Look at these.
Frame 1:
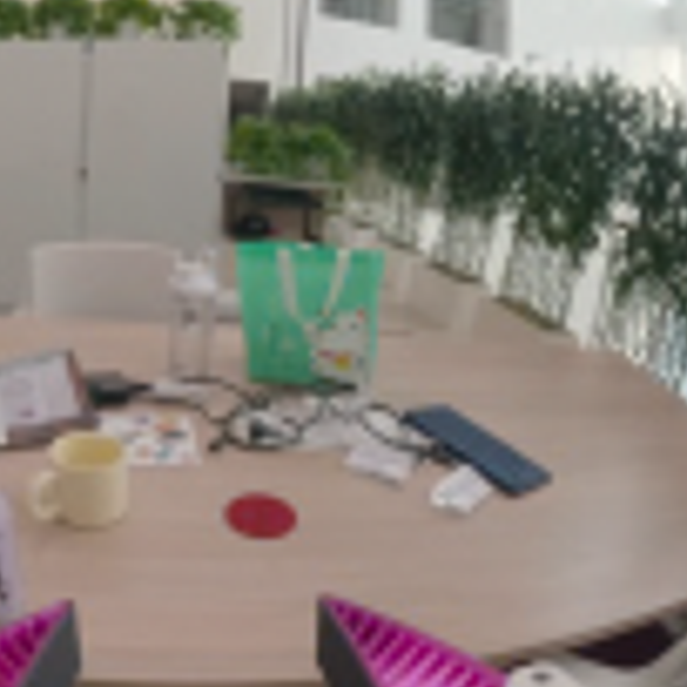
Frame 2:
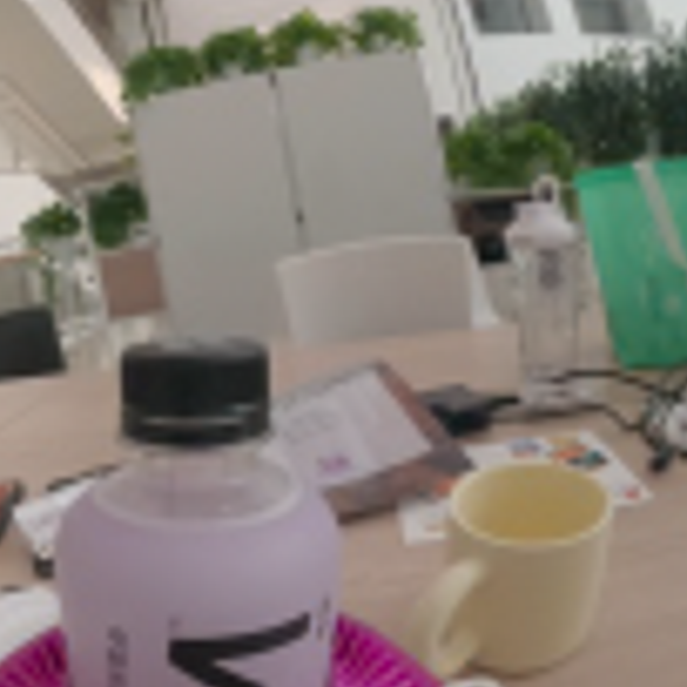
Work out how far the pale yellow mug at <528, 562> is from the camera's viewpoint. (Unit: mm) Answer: Roughly 251 millimetres.
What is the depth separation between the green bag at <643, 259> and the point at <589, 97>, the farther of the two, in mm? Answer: Roughly 3290 millimetres.
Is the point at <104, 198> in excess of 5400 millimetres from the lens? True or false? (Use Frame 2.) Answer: False.
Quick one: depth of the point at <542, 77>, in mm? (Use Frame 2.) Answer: Roughly 4563 millimetres.
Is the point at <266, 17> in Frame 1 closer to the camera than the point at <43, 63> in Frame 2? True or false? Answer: False.
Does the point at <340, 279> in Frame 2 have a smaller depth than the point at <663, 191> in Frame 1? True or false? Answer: True.
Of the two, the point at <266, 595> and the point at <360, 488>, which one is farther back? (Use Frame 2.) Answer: The point at <360, 488>.
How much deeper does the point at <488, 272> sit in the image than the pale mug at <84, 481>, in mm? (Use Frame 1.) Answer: Roughly 3552 millimetres.
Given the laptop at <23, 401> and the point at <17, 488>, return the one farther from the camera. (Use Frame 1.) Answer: The laptop at <23, 401>.
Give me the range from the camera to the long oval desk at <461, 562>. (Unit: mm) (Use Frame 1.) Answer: Roughly 693 millimetres.
